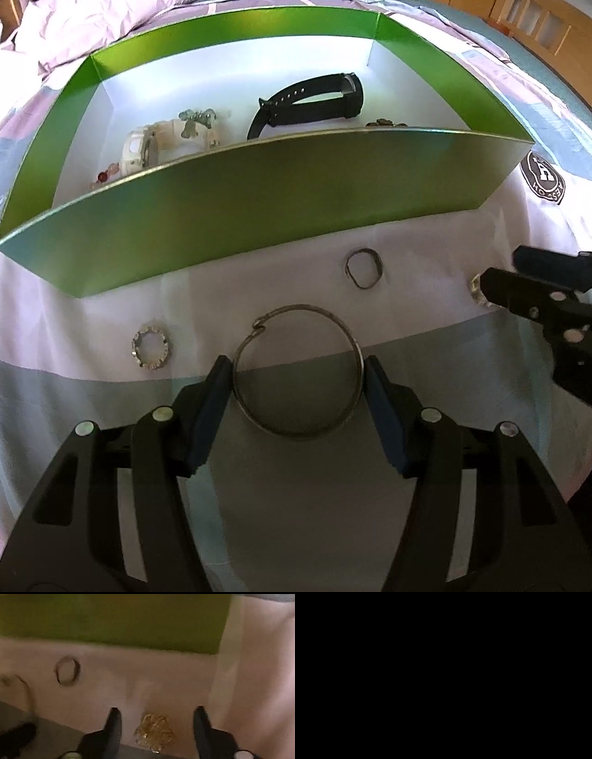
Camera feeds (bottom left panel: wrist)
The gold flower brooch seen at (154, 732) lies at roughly 14.3 centimetres from the camera.
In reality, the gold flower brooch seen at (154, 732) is 2.4 centimetres wide.
